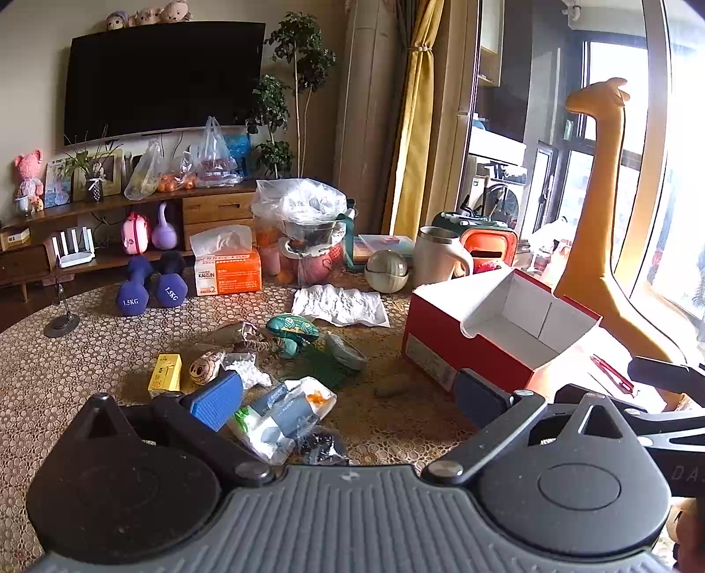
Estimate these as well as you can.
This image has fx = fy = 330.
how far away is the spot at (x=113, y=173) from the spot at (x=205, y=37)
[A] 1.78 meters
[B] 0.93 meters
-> [B] 0.93 meters
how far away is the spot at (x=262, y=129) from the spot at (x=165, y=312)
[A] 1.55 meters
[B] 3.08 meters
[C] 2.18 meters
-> [A] 1.55 meters
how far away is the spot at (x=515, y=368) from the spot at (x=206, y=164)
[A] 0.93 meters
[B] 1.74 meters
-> [B] 1.74 meters
